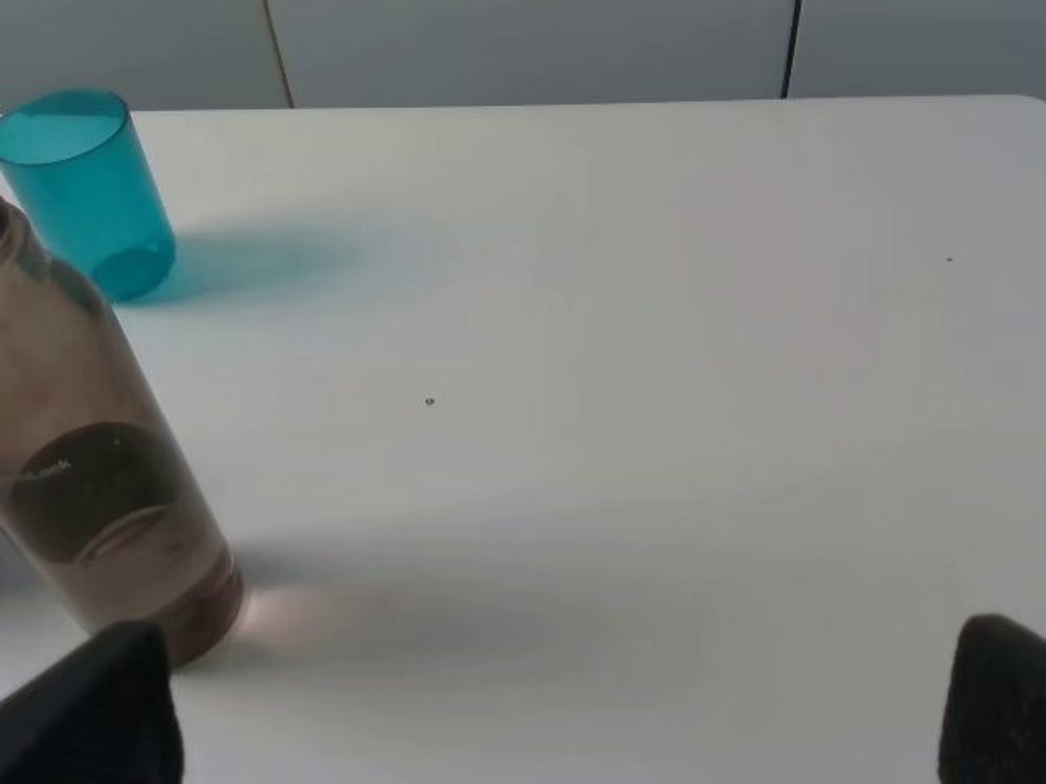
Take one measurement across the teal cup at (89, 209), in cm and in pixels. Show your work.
True span ≈ 11.6 cm
Edge pixels: (47, 95), (124, 301)
Span in the image = √((124 − 47)² + (301 − 95)²) = 220 px
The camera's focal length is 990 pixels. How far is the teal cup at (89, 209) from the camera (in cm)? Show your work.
Distance = focal length × true span ÷ span in the image = 990 × 11.6 ÷ 220 = 52.2 cm
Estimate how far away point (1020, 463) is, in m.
0.448
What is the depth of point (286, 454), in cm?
46.1
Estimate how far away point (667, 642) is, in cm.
39.5
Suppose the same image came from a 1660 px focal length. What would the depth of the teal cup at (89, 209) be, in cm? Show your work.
Distance = focal length × true span ÷ span in the image = 1660 × 11.6 ÷ 220 = 87.5 cm
